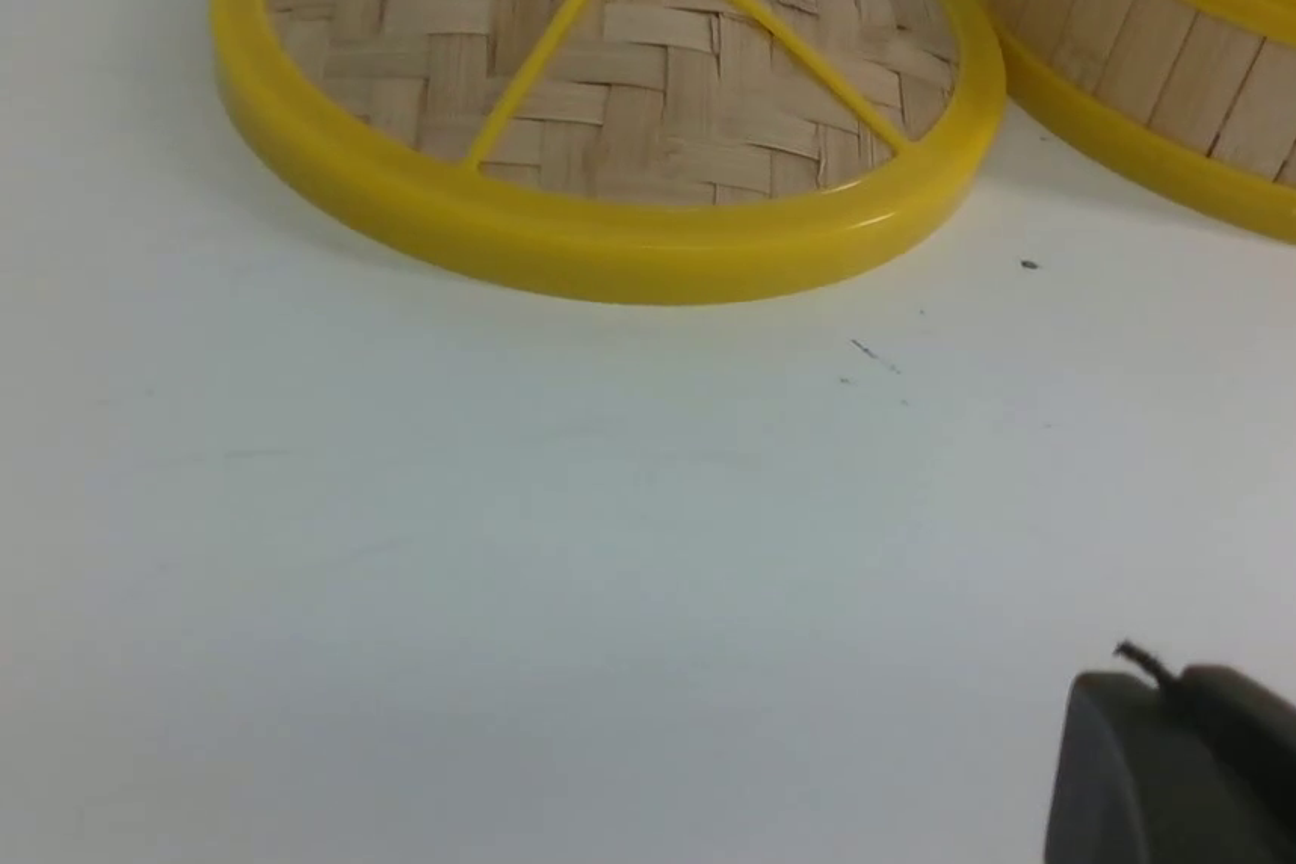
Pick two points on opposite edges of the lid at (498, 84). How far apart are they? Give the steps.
Real span ≈ 23.2 cm
Edge pixels: (222, 84), (1002, 84)
Apparent span = 1002 - 222 = 780 px
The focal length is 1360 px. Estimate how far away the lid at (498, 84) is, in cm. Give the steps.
Depth = focal length * real span / apparent span = 1360 * 23.2 / 780 = 40.5 cm
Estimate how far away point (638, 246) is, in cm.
34.0
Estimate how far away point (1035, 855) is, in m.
0.249
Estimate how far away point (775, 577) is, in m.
0.289
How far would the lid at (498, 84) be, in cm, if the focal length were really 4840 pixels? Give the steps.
Depth = focal length * real span / apparent span = 4840 * 23.2 / 780 = 144.0 cm
